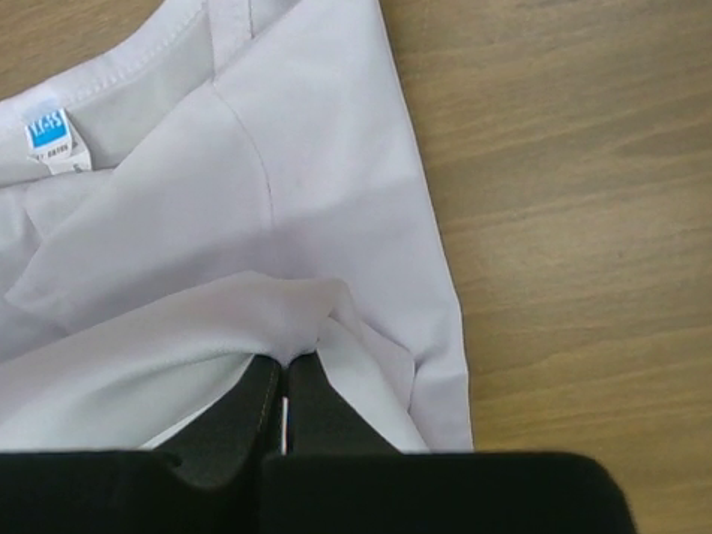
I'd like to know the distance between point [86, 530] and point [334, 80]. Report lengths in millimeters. Roughly 198 mm.
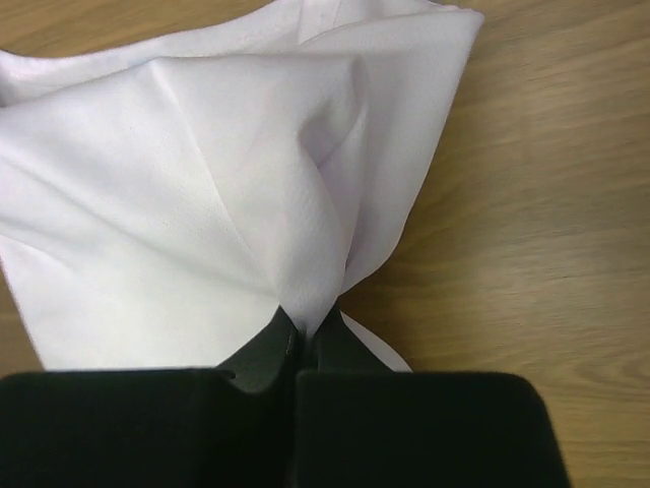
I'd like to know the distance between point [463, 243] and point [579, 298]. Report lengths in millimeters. Roughly 51 mm.
